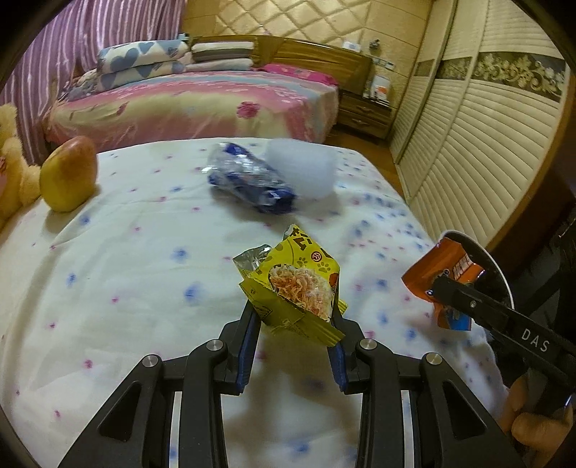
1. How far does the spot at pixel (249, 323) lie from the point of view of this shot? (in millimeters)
It's about 92 mm away.
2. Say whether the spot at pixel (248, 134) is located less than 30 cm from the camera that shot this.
no
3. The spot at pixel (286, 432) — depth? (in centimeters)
Around 10.5 cm.
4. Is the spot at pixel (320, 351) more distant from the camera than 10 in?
no
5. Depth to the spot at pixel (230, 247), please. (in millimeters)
Approximately 187 mm.
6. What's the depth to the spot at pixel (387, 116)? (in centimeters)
It's 185.1 cm away.
